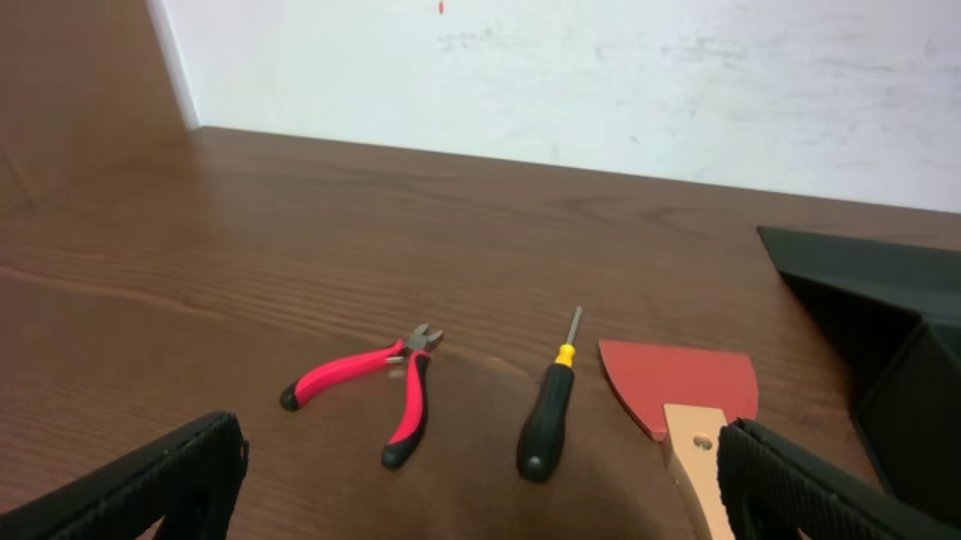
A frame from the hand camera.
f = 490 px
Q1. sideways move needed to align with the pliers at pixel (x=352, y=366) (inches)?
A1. left by 3.3

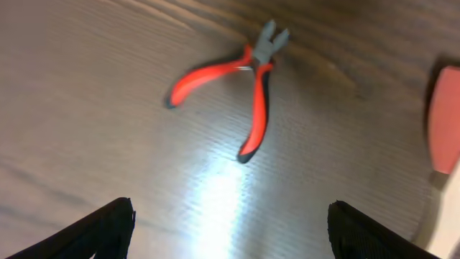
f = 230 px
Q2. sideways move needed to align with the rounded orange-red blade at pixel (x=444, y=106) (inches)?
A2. right by 6.0

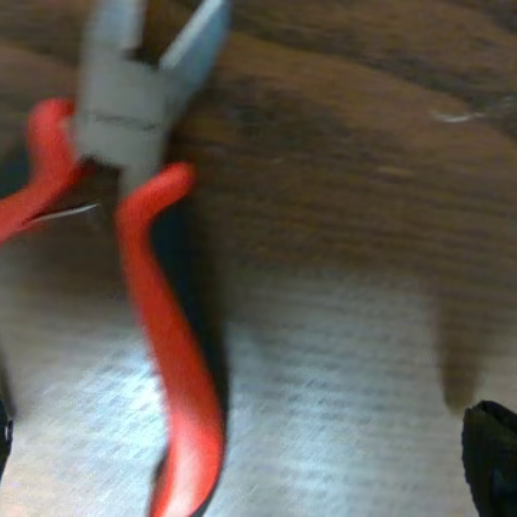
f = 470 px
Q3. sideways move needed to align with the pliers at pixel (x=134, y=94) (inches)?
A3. left by 0.6

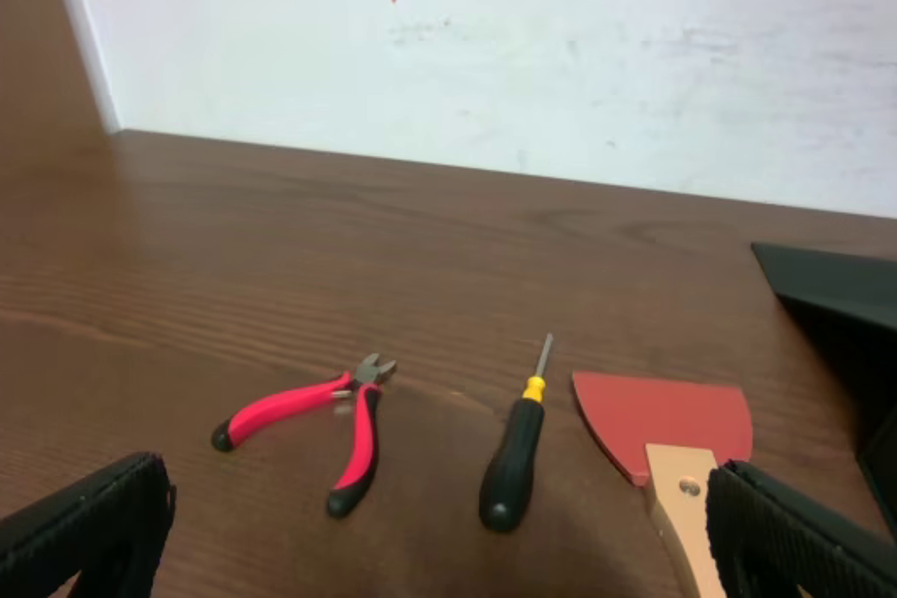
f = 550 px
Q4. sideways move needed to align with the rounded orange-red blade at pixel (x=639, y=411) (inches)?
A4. right by 4.3

